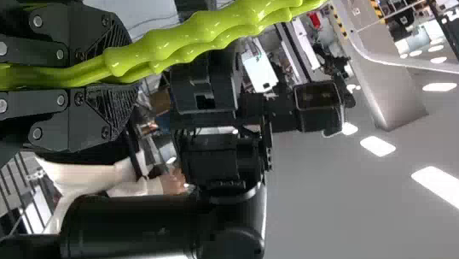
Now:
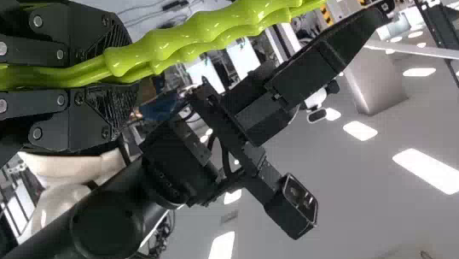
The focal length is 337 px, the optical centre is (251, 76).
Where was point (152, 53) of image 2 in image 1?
moved
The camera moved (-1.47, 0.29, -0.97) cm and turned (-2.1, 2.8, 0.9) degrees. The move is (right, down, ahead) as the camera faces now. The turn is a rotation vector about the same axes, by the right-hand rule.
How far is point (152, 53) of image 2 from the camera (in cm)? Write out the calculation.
In image 1: it moved, so can't triangulate
Depth ≈ 15.7 cm
